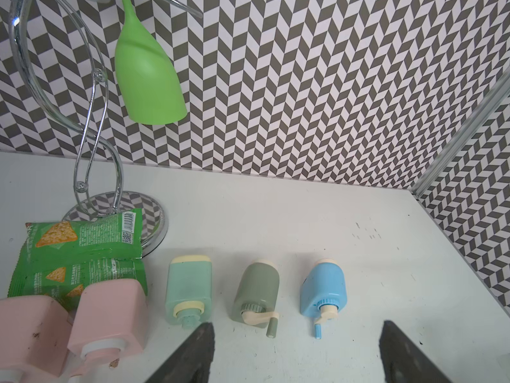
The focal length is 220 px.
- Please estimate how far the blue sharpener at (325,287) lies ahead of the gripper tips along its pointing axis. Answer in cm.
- 18cm
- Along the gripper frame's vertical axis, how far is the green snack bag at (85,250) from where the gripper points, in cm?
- Down: 9cm
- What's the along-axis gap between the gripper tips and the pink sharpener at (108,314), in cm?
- 10cm
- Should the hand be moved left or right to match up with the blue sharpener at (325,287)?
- Right
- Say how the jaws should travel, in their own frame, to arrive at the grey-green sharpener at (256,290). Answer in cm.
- Left: 4cm, down: 14cm and forward: 15cm
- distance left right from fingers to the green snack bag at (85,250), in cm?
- Left: 26cm
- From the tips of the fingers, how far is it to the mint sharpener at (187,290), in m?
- 0.22m
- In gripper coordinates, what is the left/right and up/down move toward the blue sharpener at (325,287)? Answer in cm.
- Right: 6cm and down: 17cm
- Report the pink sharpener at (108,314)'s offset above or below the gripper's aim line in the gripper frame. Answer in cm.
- Down: 12cm
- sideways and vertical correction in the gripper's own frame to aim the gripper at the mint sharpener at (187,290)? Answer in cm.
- Left: 12cm and down: 12cm
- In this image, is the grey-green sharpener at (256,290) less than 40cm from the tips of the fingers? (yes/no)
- Yes
